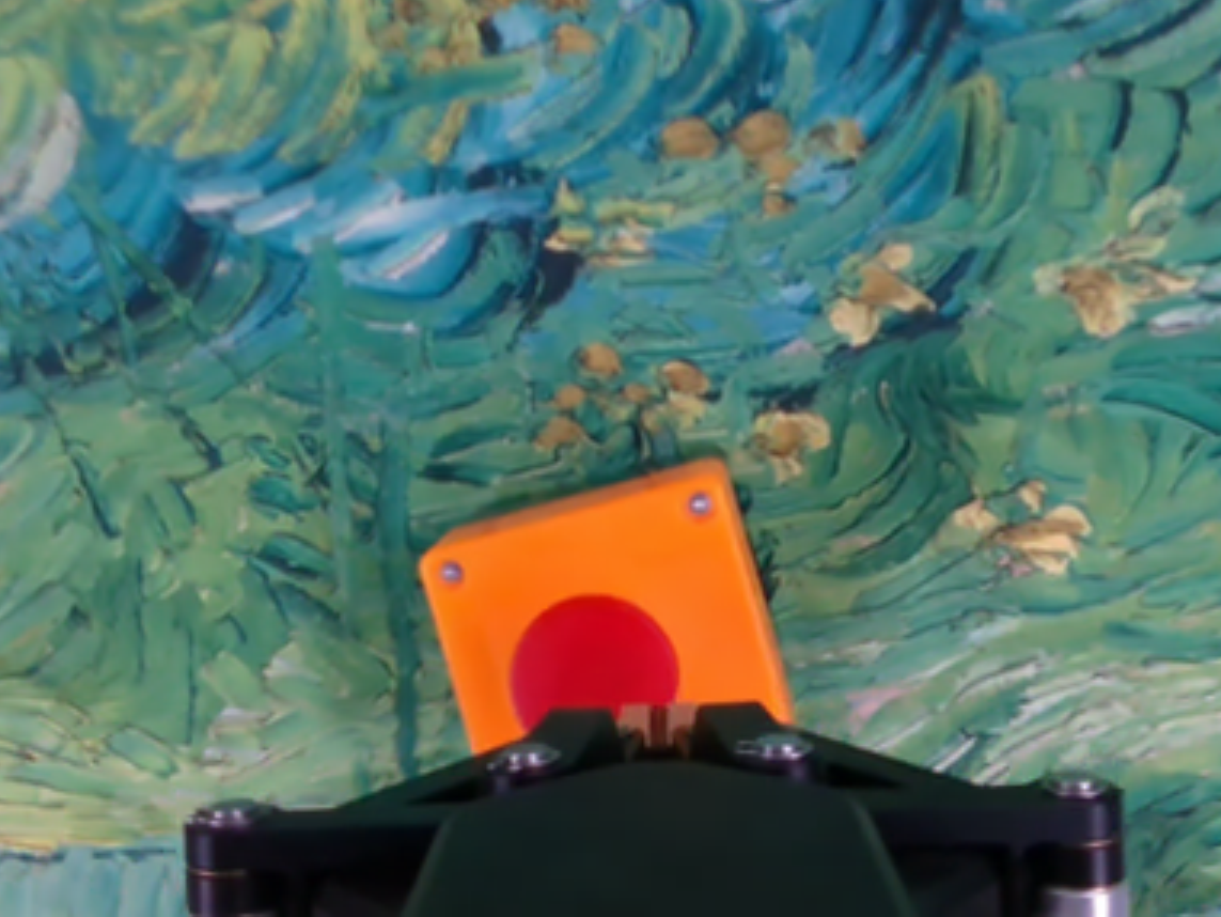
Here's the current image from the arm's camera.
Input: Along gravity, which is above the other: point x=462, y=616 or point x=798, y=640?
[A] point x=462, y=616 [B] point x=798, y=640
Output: A
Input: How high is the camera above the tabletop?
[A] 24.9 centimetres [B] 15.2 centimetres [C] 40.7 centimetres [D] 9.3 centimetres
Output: C
